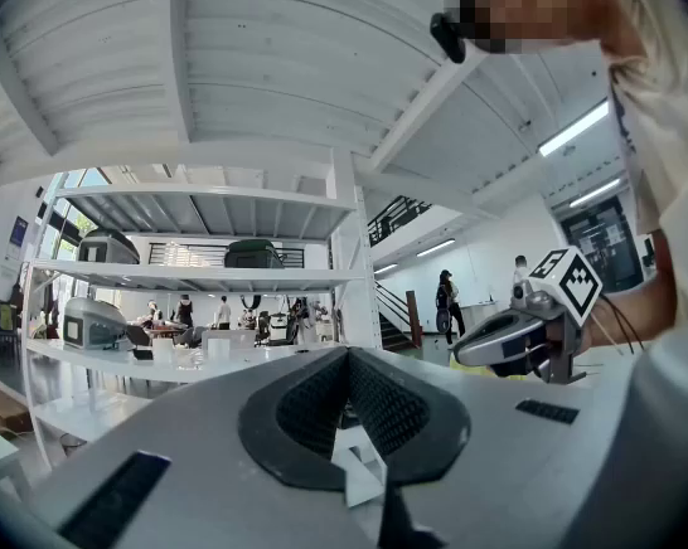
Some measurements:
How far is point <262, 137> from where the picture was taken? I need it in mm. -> 1501 mm.
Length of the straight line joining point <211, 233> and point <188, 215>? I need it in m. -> 0.28 m.
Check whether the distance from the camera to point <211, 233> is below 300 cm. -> Yep.
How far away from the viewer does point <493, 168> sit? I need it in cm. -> 209 cm.
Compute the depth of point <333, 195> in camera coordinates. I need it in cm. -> 169 cm.
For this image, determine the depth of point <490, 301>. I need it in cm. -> 344 cm.
